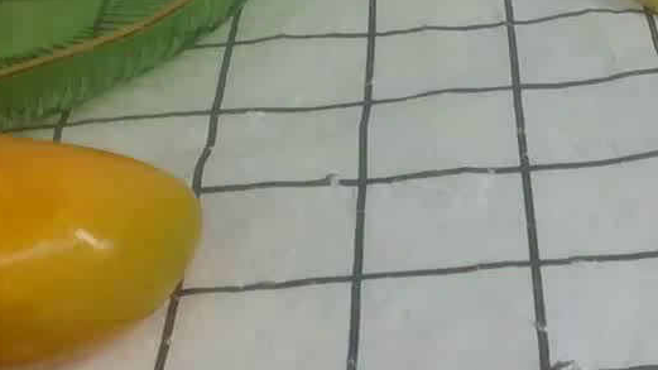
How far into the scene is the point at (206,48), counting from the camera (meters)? It's roughly 0.414 m from the lens.
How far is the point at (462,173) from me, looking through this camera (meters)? Maybe 0.333 m.
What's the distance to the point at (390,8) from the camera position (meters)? It's about 0.412 m away.
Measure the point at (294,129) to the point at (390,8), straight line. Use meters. About 0.072 m, straight-line.
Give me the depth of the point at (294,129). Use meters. The depth is 0.367 m.
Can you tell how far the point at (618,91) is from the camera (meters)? The depth is 0.348 m.
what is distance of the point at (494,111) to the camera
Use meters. It's roughly 0.353 m from the lens.
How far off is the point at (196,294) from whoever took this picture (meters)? 0.317 m or so.
